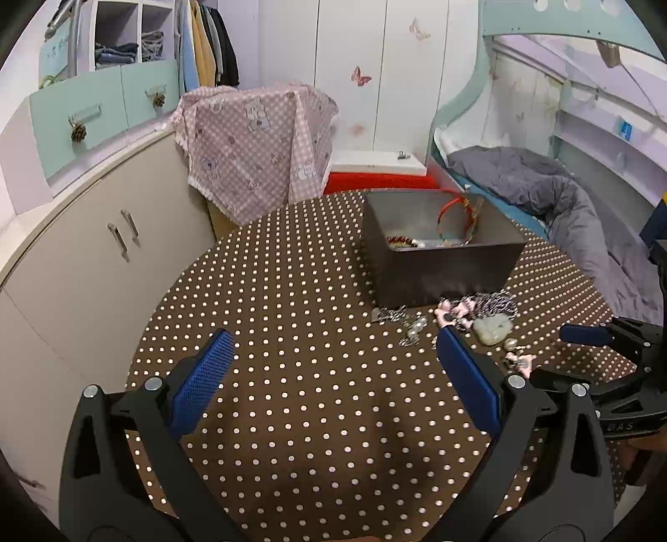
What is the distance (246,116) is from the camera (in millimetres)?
779

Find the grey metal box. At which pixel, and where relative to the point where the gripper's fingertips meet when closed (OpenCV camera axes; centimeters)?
[442, 267], offset (8.5, -2.7, 6.0)

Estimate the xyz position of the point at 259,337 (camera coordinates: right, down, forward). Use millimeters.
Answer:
(-60, 63, 193)

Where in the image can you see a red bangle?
[455, 209]

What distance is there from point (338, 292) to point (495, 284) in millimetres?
156

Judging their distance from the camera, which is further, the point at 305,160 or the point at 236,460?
the point at 305,160

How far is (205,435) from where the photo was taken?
12.5 cm

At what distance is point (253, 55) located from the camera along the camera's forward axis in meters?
1.077

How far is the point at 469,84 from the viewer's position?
1.219 meters

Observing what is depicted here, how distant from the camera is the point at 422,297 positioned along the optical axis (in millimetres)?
212

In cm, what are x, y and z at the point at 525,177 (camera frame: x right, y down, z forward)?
(96.4, -40.4, 98.7)

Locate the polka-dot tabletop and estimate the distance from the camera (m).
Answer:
(292, 292), 0.231 m

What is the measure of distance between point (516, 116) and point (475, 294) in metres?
1.935

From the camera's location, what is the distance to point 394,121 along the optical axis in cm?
145.1

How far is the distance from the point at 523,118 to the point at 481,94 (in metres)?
0.423

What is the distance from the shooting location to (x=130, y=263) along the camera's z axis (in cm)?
55.9

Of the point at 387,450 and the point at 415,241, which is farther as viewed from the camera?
the point at 415,241

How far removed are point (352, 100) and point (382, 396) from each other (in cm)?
160.7

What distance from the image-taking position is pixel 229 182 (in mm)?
929
